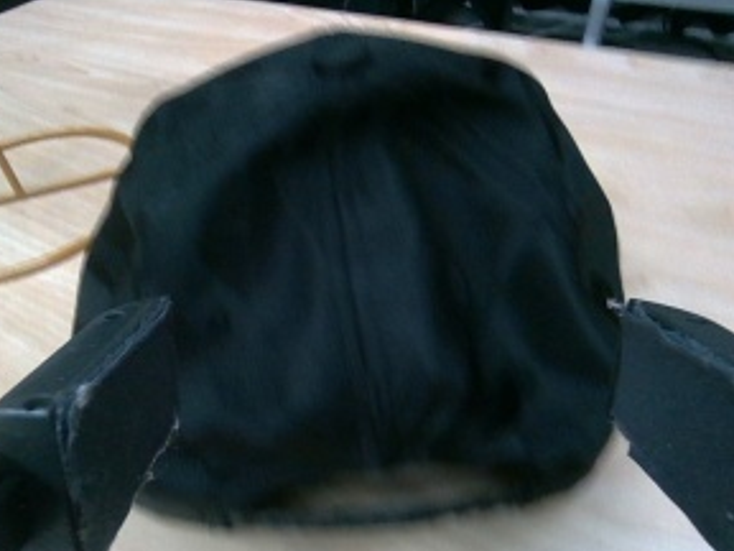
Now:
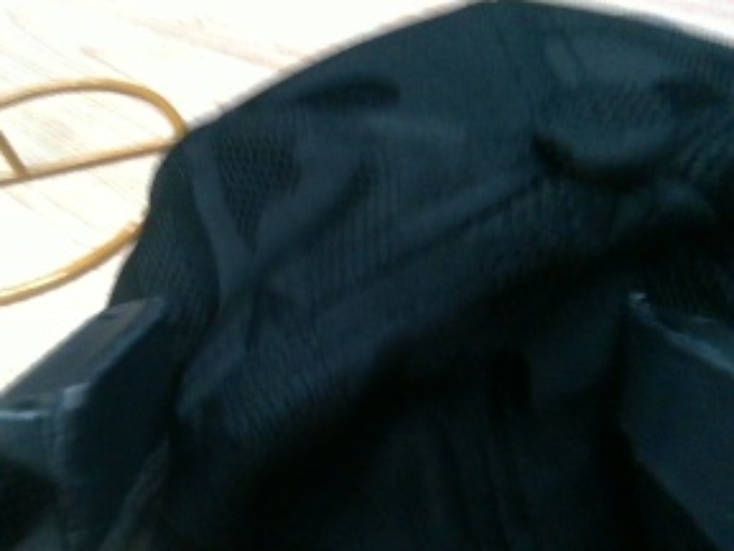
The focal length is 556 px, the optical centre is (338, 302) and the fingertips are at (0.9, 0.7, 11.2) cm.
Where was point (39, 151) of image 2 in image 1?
[32, 179]
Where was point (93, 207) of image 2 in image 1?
[77, 213]
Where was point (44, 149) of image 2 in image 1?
[36, 177]
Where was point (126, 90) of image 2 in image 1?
[97, 134]
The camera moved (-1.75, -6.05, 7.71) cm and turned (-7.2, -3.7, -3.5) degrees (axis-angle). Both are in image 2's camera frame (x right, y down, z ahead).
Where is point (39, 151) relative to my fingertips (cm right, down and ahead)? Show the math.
In image 1: (32, 179)
Lens distortion: small
Corrected for the turn = (32, 179) rotated by (7.2, 3.7, 3.5) degrees = (77, 91)
Shift in y = 91 - 151 = -60 px
Pixels from centre = 91 - 302 = -211 px
Depth = (focal length * move down - pixels from centre * move ahead) / shift = (556 * (-6.05) - (-211) * 7.71) / (-60) = (-3363.8 - (-1626.81)) / (-60) = -1736.99 / (-60) = 28.9 cm
Right of the camera = (x - centre x) * depth / focal length = (39 - 338) * 28.9 / 556 = -15.5 cm
Down from the camera = (y - centre y) * depth / focal length = (151 - 302) * 28.9 / 556 = -7.8 cm
From the fingertips = (right, down, depth) - fingertips = (-15.5, -7.8, 28.9) - (0.9, 0.7, 11.2) = (-16.4, -8.5, 17.7) cm
Between the fingers? no
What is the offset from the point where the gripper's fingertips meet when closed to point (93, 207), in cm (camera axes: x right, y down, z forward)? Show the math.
In image 1: (77, 213)
Lens distortion: small
Corrected for the turn = (77, 213) rotated by (7.2, 3.7, 3.5) degrees = (121, 128)
Shift in y = 128 - 207 = -79 px
Pixels from centre = 128 - 302 = -174 px
Depth = (focal length * move down - pixels from centre * move ahead) / shift = (556 * (-6.05) - (-174) * 7.71) / (-79) = (-3363.8 - (-1341.54)) / (-79) = -2022.26 / (-79) = 25.6 cm
Right of the camera = (x - centre x) * depth / focal length = (93 - 338) * 25.6 / 556 = -11.3 cm
Down from the camera = (y - centre y) * depth / focal length = (207 - 302) * 25.6 / 556 = -4.4 cm
From the fingertips = (right, down, depth) - fingertips = (-11.3, -4.4, 25.6) - (0.9, 0.7, 11.2) = (-12.2, -5.1, 14.4) cm
Between the fingers? no
